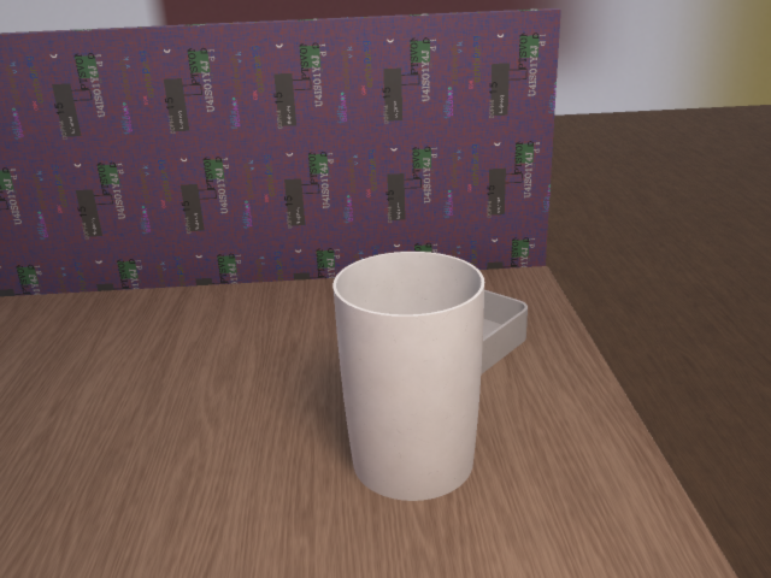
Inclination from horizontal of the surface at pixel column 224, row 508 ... 0 degrees
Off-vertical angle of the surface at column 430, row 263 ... 0 degrees
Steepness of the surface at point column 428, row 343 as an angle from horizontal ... 90 degrees
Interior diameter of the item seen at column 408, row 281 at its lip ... 13.2 cm
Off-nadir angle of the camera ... 64 degrees
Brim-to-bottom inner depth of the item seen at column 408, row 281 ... 20.0 cm
